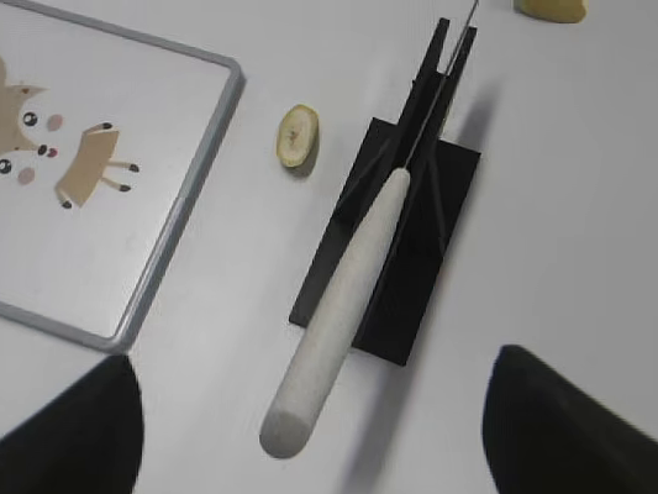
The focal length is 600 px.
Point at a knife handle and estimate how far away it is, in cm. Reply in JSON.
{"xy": [312, 371], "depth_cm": 22.9}
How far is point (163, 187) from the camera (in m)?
0.412
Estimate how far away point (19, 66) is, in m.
0.442
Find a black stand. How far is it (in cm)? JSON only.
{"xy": [420, 258], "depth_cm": 39.6}
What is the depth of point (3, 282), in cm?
39.5
